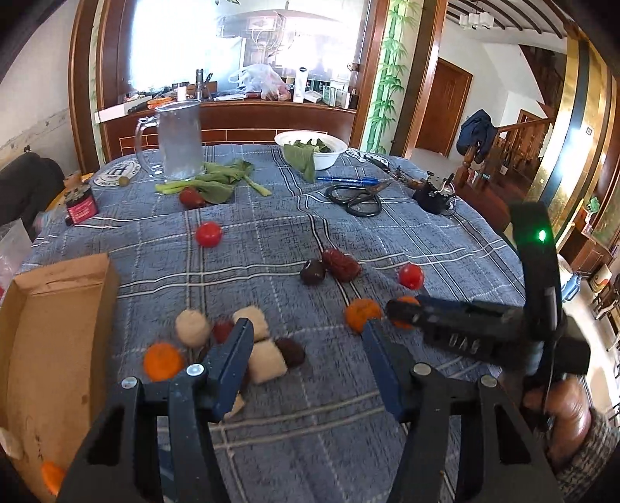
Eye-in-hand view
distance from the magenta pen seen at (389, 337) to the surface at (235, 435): not in the image
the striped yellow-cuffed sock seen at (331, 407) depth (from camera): no striped yellow-cuffed sock in view
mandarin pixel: (162, 360)
